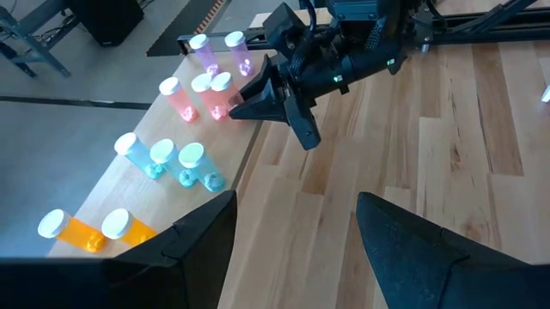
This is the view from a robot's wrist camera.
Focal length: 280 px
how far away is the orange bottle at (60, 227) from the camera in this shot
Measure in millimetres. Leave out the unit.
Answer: 260
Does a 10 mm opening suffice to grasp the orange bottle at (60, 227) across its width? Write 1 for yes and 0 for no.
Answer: 0
